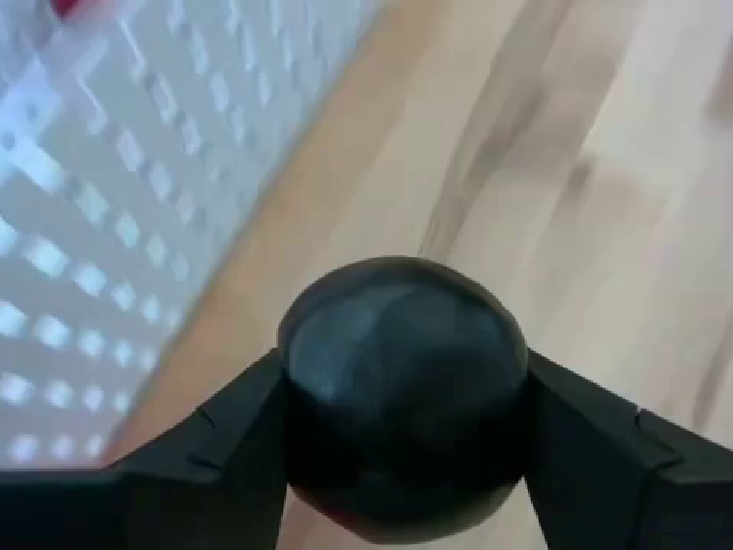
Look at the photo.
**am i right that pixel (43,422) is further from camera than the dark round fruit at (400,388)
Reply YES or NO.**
YES.

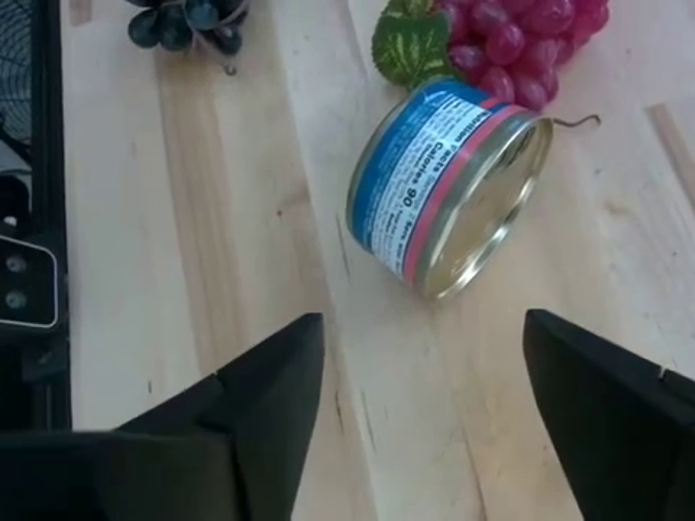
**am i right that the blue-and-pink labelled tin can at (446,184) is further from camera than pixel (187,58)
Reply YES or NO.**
NO.

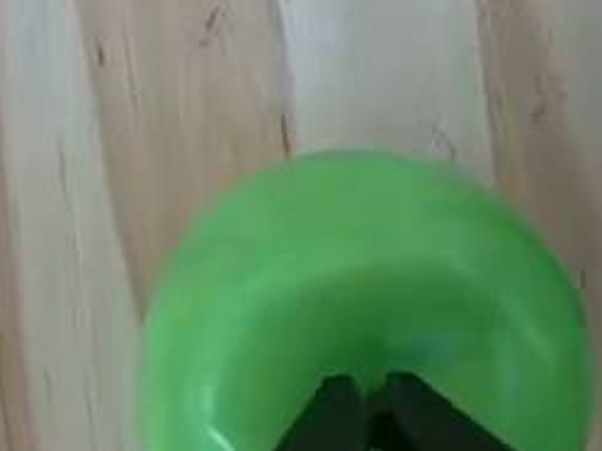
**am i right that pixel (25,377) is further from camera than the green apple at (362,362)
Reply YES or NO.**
YES.

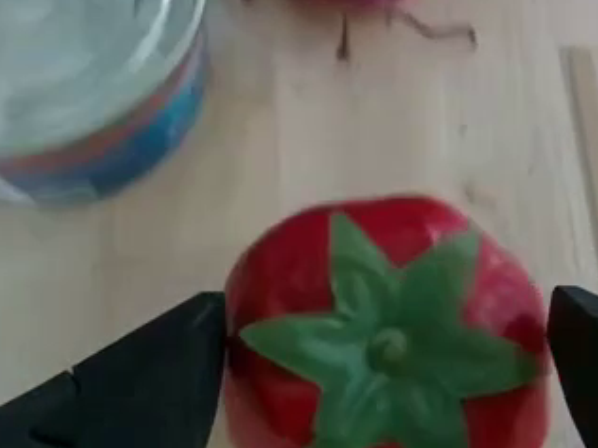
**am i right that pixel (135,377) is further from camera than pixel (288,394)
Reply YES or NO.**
NO.

